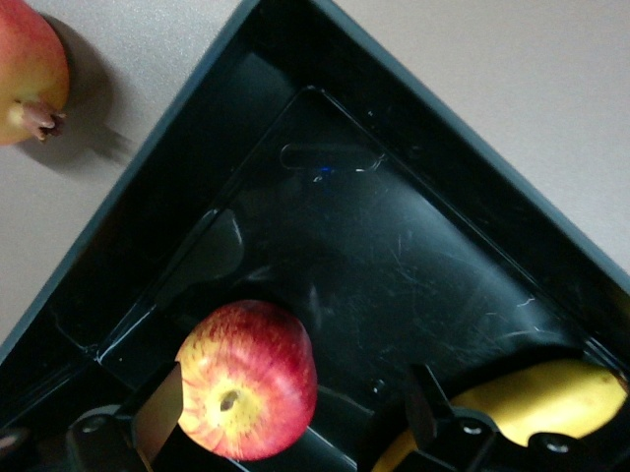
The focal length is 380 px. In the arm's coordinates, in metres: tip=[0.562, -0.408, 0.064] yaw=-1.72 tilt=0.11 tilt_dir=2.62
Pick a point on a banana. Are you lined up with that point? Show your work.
Banana: pixel (569, 397)
Going straight down, the gripper lands at: (296, 373)
Error right in the picture ≈ 0.141 m
Error up in the picture ≈ -0.030 m
Picture right, in the arm's axes = (cos(yaw), sin(yaw)) = (cos(-1.72), sin(-1.72)) = (-0.149, -0.989)
Picture up, in the arm's axes = (-sin(yaw), cos(yaw)) = (0.989, -0.149)
Move = error right · picture right + error up · picture up = 0.141 · (-0.149, -0.989) + (-0.030) · (0.989, -0.149) = (-0.051, -0.135) m
Goal = tip + move = (0.562, -0.408) + (-0.051, -0.135) = (0.511, -0.543) m
Length of the move = √((-0.051)² + (-0.135)²) = 0.144 m
Lined up (within 0.02 m)? 0.144 ≥ 0.02, so no
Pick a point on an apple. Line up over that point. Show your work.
Apple: pixel (246, 358)
Going straight down, the gripper lands at: (296, 373)
Error right in the picture ≈ -0.021 m
Error up in the picture ≈ 0.011 m
Picture right, in the arm's axes = (cos(yaw), sin(yaw)) = (cos(-1.72), sin(-1.72)) = (-0.149, -0.989)
Picture up, in the arm's axes = (-sin(yaw), cos(yaw)) = (0.989, -0.149)
Move = error right · picture right + error up · picture up = -0.021 · (-0.149, -0.989) + 0.011 · (0.989, -0.149) = (0.014, 0.019) m
Goal = tip + move = (0.562, -0.408) + (0.014, 0.019) = (0.576, -0.389) m
Length of the move = √(0.014² + 0.019²) = 0.024 m
Already lined up (within 0.02 m)? 0.024 ≥ 0.02, so no
